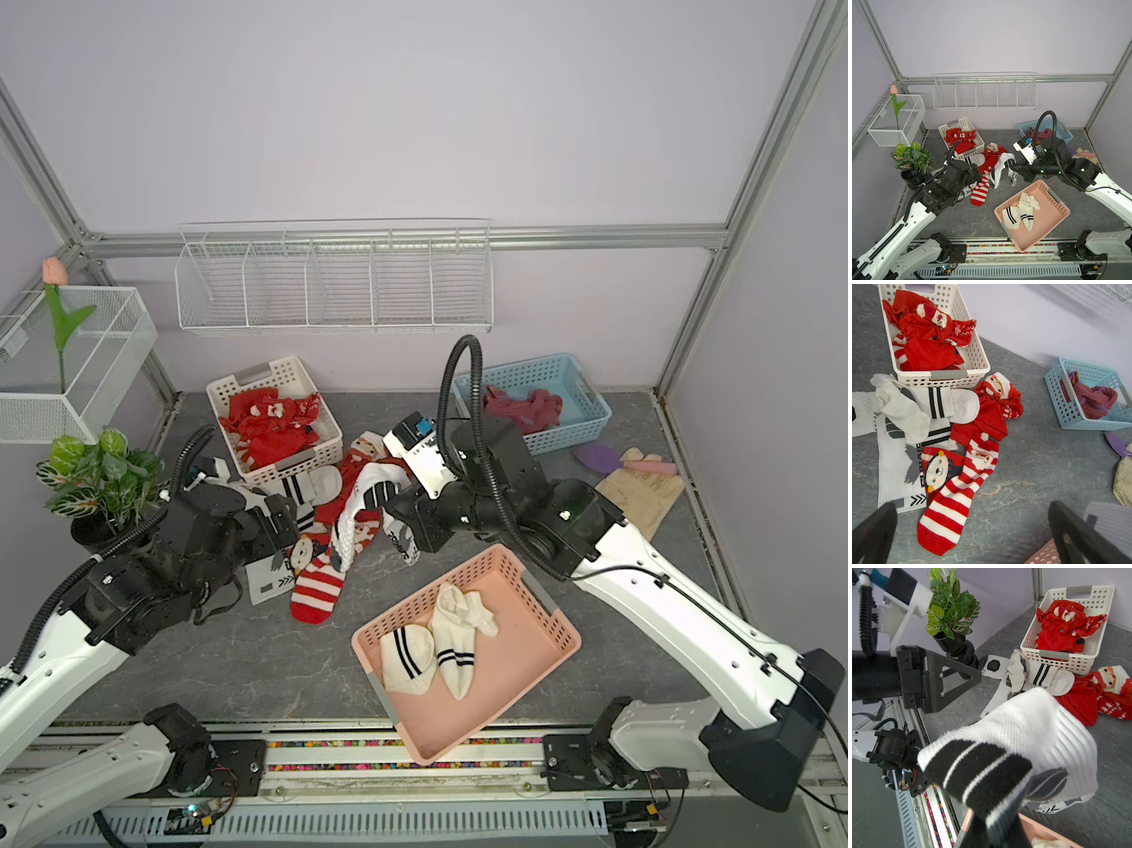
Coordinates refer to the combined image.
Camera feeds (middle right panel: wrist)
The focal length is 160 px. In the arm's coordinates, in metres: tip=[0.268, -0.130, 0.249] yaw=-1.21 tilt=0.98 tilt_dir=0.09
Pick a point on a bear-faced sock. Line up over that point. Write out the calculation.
Bear-faced sock: pixel (939, 470)
Going straight down, the gripper lands at: (923, 506)
Offset right in the picture: about 0.022 m
Offset up in the picture: about 0.057 m
Picture right, in the arm's axes = (cos(yaw), sin(yaw)) = (cos(-1.21), sin(-1.21)) = (0.353, -0.936)
Picture up, in the arm's axes = (-sin(yaw), cos(yaw)) = (0.936, 0.353)
Move = offset right * picture right + offset up * picture up = 0.022 * (0.353, -0.936) + 0.057 * (0.936, 0.353) = (0.061, 0.000) m
Target = tip + move = (0.268, -0.130) + (0.061, 0.000) = (0.329, -0.130) m
Length of the move = sqrt(0.061^2 + 0.000^2) = 0.061 m
Already lined up (within 0.02 m)? 0.061 >= 0.02, so no
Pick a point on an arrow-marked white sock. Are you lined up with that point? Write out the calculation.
Arrow-marked white sock: pixel (896, 473)
Going straight down, the gripper lands at: (923, 506)
Offset right in the picture: about -0.055 m
Offset up in the picture: about 0.053 m
Picture right, in the arm's axes = (cos(yaw), sin(yaw)) = (cos(-1.21), sin(-1.21)) = (0.353, -0.936)
Picture up, in the arm's axes = (-sin(yaw), cos(yaw)) = (0.936, 0.353)
Move = offset right * picture right + offset up * picture up = -0.055 * (0.353, -0.936) + 0.053 * (0.936, 0.353) = (0.030, 0.070) m
Target = tip + move = (0.268, -0.130) + (0.030, 0.070) = (0.298, -0.060) m
Length of the move = sqrt(0.030^2 + 0.070^2) = 0.076 m
Lined up (within 0.02 m)? 0.076 >= 0.02, so no
